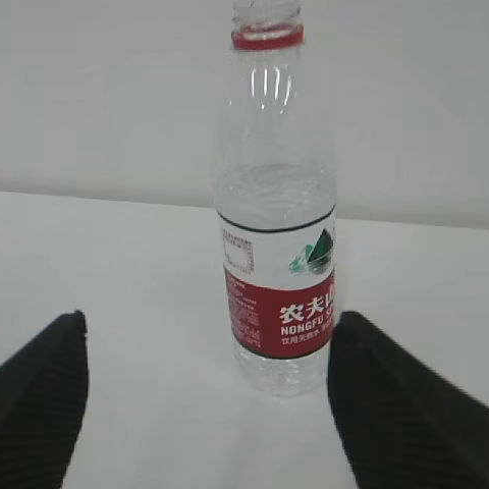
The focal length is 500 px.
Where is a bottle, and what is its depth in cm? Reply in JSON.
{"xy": [273, 175], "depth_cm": 23.4}
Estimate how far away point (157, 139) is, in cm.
50.7
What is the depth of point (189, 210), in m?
0.508
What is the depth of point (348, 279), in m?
0.391
